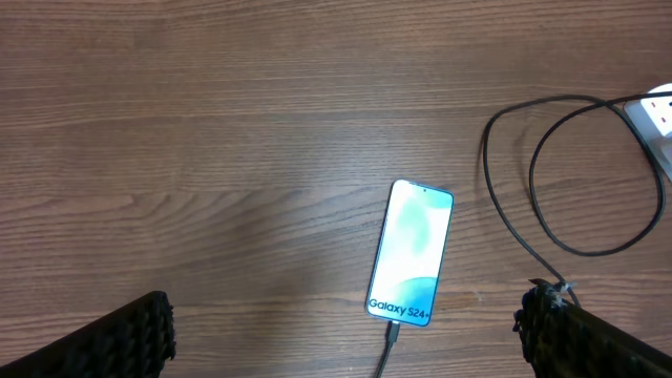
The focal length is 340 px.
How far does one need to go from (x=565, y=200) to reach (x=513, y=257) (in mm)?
102

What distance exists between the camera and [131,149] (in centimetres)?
38.3

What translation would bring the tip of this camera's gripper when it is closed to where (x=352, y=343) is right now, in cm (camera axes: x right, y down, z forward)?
(1.8, 14.0, 28.8)

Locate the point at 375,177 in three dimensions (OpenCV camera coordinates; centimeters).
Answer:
(4.6, -1.4, 40.7)

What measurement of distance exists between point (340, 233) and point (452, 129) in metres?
0.188

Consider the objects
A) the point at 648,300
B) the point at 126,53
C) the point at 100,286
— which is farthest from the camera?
the point at 648,300

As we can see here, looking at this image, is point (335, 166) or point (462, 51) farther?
point (462, 51)

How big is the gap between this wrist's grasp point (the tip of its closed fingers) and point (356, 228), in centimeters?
30.4

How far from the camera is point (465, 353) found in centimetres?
39.5

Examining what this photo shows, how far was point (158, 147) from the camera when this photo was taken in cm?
38.6

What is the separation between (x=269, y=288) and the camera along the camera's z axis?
0.381m

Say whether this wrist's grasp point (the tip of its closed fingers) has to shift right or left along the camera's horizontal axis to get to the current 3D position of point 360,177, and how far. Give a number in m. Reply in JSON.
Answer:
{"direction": "right", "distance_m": 0.029}

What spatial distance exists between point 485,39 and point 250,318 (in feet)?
1.473

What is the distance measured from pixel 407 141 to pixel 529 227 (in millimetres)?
184

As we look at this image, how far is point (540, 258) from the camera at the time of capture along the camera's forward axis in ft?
1.279

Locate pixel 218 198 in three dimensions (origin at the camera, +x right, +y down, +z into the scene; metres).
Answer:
(-0.134, 0.010, 0.387)

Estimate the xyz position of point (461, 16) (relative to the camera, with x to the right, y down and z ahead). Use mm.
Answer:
(162, -226, 441)

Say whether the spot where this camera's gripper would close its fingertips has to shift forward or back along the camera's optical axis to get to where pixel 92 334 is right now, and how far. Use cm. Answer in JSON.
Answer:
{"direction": "back", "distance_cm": 3.4}

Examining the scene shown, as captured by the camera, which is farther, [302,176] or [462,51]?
[462,51]

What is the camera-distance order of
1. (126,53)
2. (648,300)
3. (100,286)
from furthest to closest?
(648,300) > (126,53) > (100,286)

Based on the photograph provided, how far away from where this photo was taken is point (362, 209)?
1.316ft

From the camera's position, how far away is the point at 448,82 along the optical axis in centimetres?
42.9

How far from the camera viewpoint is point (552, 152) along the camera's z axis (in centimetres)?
43.2

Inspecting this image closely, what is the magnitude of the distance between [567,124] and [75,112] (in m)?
0.597

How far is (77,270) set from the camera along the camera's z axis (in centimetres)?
36.3

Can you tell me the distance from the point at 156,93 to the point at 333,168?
0.728ft
